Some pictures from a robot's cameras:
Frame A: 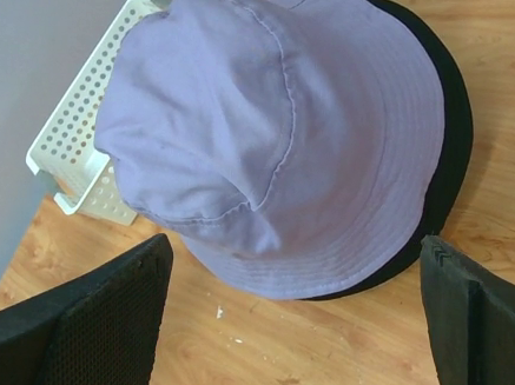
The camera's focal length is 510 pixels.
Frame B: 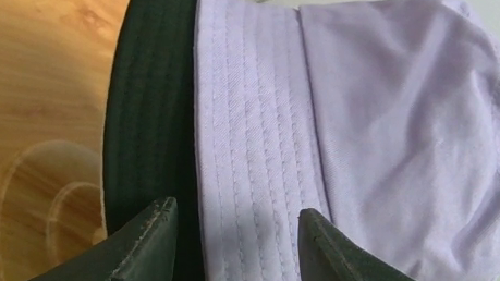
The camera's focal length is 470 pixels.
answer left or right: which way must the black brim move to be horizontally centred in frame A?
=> left
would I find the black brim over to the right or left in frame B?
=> left
